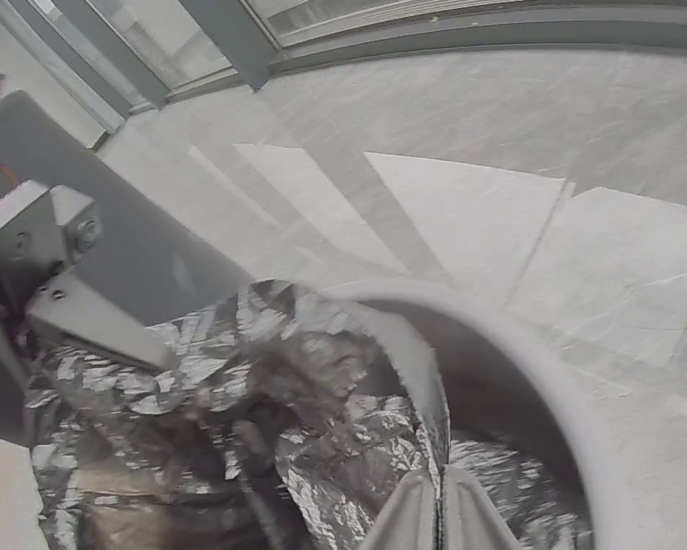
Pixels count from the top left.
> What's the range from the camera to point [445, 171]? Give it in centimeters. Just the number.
54
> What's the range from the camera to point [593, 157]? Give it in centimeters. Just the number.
40
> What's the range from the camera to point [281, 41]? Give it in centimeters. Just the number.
123
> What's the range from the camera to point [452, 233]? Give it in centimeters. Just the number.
48
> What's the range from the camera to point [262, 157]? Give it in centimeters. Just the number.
94
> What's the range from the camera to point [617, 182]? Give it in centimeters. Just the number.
37
